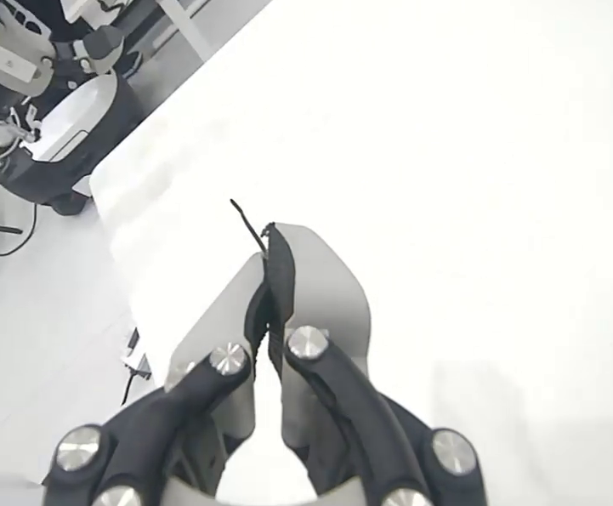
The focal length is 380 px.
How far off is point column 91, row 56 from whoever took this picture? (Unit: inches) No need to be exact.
Around 14 inches.
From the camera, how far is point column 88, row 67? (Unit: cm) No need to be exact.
Around 37 centimeters.
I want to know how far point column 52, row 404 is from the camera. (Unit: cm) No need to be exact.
Around 130 centimeters.
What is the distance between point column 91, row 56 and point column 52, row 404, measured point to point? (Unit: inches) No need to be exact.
Around 54 inches.
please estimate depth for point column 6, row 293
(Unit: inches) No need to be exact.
Around 67 inches.
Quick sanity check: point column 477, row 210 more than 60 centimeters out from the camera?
No.
